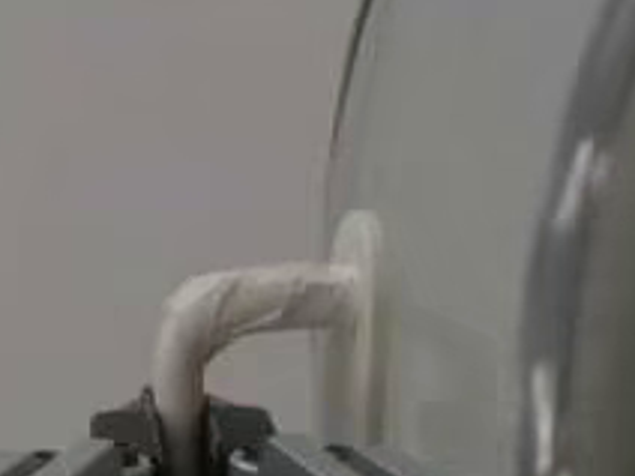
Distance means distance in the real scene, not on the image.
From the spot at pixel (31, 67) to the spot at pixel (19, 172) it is 5.2 centimeters.
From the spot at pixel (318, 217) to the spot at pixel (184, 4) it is 12.4 centimeters.
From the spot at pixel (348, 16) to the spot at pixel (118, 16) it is 11.5 centimeters.
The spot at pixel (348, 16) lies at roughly 49.9 centimeters from the camera.
